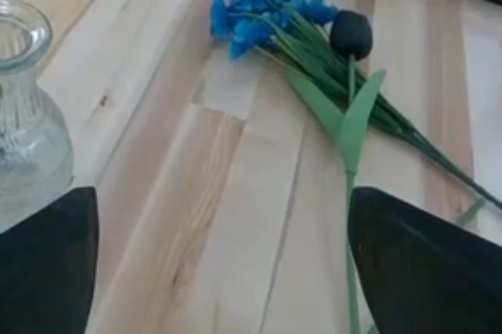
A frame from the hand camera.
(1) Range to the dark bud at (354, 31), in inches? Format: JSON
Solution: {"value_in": 17.8}
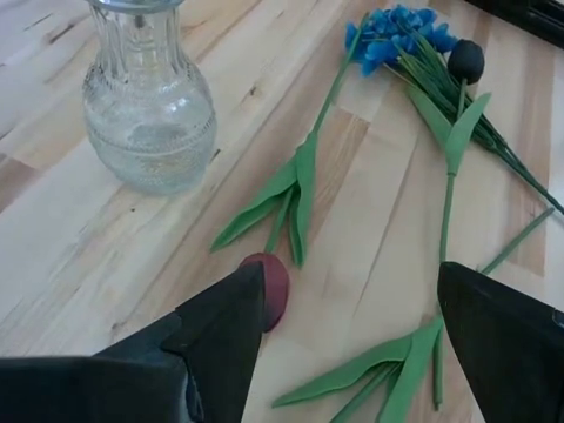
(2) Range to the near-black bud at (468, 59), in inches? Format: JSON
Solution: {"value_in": 14.4}
